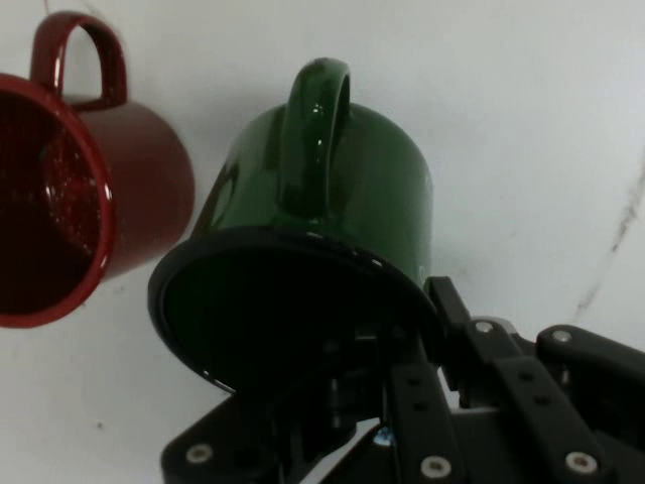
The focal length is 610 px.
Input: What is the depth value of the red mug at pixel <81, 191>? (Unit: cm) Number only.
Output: 31.9
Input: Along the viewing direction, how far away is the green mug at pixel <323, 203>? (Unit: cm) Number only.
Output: 15.5
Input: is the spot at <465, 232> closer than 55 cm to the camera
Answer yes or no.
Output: Yes.
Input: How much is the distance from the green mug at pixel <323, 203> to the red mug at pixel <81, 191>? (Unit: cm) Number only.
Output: 20.7
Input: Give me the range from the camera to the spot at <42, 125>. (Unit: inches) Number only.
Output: 11.7
